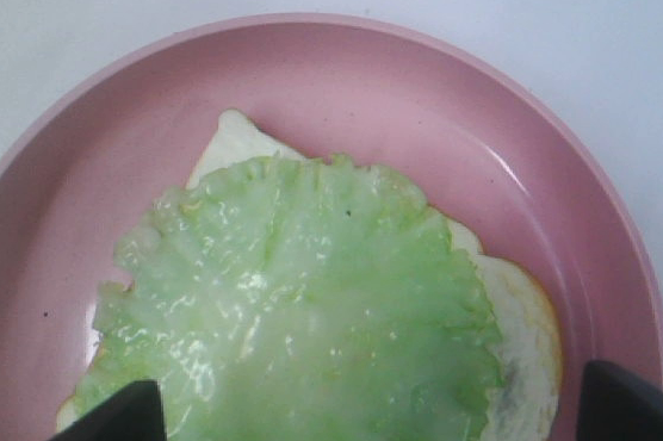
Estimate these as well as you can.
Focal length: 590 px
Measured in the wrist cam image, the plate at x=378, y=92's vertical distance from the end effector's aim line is 2.1 in up.
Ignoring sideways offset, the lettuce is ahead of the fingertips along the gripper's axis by 2.0 in.
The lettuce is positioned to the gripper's left.
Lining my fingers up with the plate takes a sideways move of 0.3 in right.
